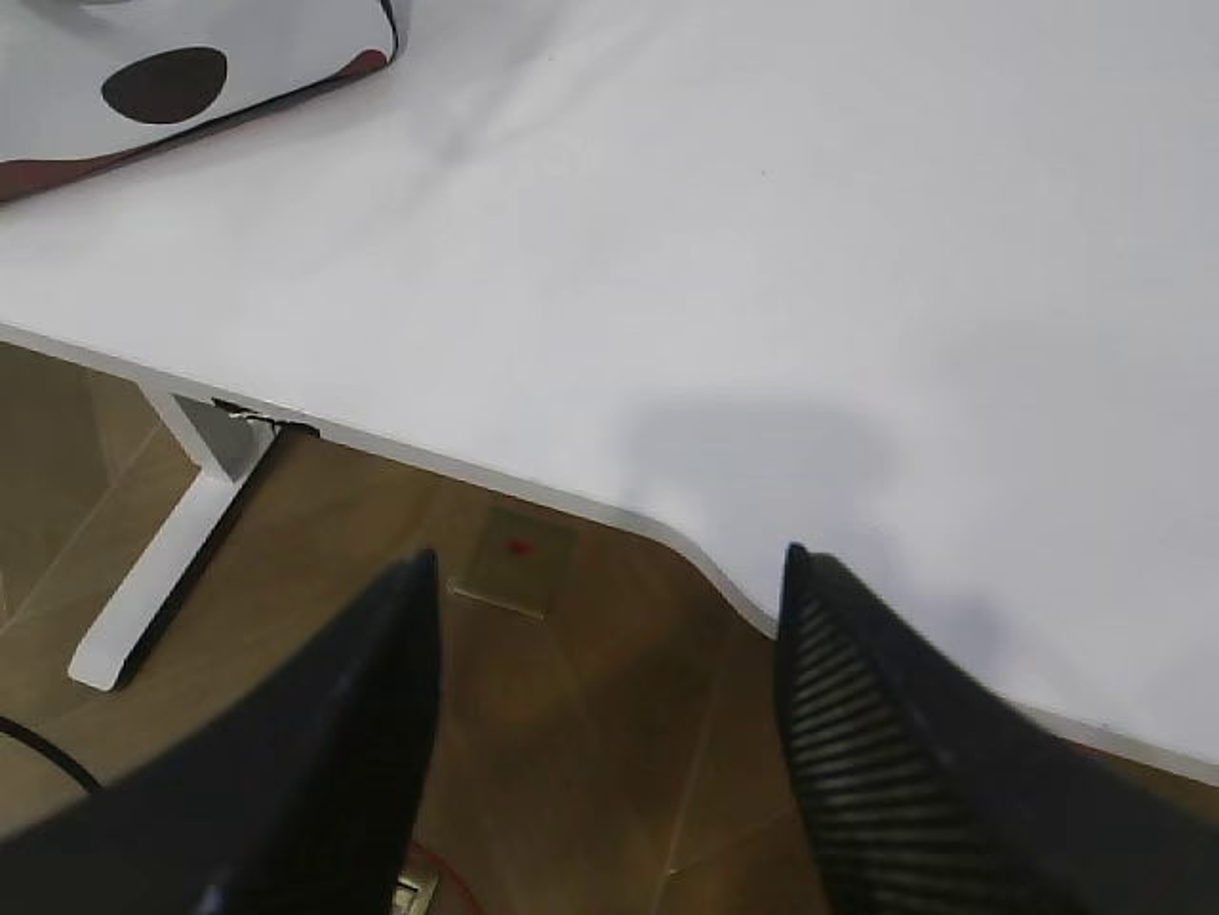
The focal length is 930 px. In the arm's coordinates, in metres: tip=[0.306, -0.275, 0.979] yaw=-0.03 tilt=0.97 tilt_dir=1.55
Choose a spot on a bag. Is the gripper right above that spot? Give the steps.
Bag: pixel (103, 77)
Spot straight below the gripper: (602, 833)
Error right in the image: about -0.223 m
Error up in the image: about 0.318 m
Image right, in the arm's axes = (cos(yaw), sin(yaw)) = (cos(-0.03), sin(-0.03)) = (1.000, -0.030)
Image up, in the arm's axes = (-sin(yaw), cos(yaw)) = (0.030, 1.000)
Move = error right * image right + error up * image up = -0.223 * (1.000, -0.030) + 0.318 * (0.030, 1.000) = (-0.213, 0.325) m
Target = tip + move = (0.306, -0.275) + (-0.213, 0.325) = (0.093, 0.050) m
Length of the move = sqrt((-0.213)^2 + 0.325^2) = 0.389 m
Lined up (within 0.02 m)? 0.389 >= 0.02, so no
